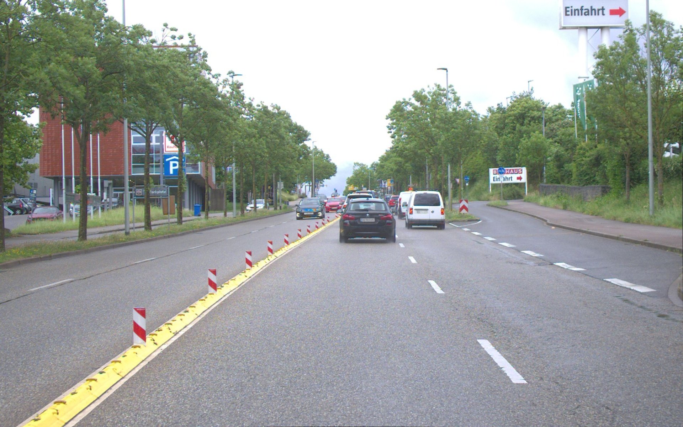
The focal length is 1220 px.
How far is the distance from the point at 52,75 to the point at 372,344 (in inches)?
838

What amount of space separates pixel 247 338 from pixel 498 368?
127 inches

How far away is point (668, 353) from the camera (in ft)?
40.1

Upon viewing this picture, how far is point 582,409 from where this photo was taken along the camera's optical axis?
8943 mm

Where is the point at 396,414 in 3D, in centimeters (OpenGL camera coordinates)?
(40, -143, -854)

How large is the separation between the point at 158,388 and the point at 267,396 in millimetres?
955

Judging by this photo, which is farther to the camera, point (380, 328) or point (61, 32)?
point (61, 32)

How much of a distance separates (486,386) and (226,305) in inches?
298

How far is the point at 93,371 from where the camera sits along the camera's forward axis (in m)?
10.4

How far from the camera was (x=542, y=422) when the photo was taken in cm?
837

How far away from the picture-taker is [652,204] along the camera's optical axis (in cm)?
5908

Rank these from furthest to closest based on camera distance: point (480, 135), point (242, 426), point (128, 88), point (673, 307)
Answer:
point (480, 135)
point (128, 88)
point (673, 307)
point (242, 426)

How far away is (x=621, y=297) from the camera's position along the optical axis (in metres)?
19.1

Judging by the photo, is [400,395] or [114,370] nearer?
[400,395]

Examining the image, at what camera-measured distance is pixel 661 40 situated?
4842 cm

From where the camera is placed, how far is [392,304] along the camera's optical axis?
17239mm

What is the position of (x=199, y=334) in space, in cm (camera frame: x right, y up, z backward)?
(-154, -137, -1343)

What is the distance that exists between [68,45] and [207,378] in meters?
24.5

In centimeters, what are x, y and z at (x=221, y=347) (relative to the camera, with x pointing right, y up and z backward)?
(-118, -138, -1221)

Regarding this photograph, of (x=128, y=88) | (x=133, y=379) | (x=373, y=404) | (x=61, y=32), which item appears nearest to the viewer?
(x=373, y=404)

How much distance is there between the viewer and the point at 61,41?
33.3 meters

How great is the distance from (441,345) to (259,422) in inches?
183

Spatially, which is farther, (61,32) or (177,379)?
(61,32)
